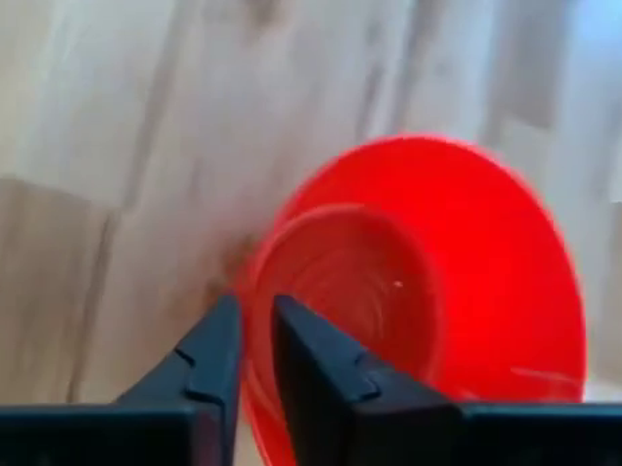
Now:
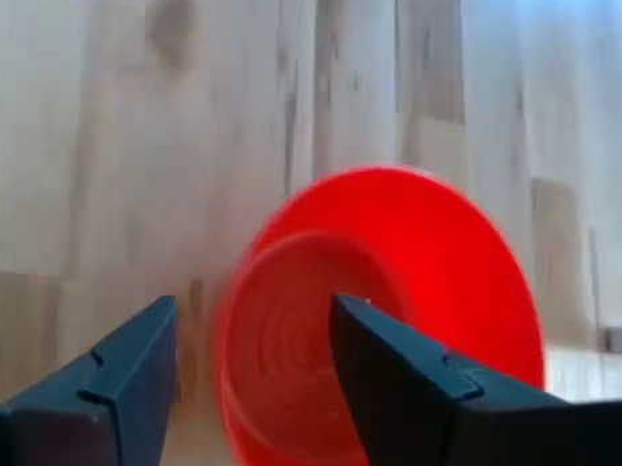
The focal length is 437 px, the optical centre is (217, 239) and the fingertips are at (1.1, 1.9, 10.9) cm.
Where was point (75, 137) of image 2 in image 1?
[155, 70]
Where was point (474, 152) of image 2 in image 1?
[557, 162]
